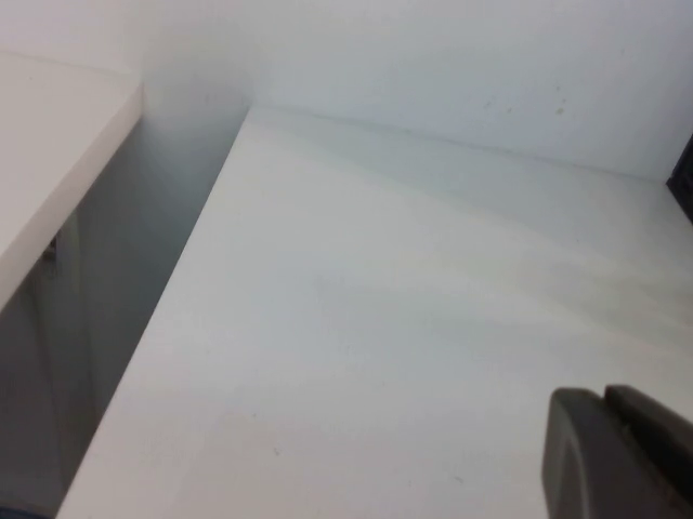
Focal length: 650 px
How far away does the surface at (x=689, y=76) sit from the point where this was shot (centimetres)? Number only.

55.4

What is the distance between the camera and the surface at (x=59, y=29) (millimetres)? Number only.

542

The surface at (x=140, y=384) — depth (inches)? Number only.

11.7

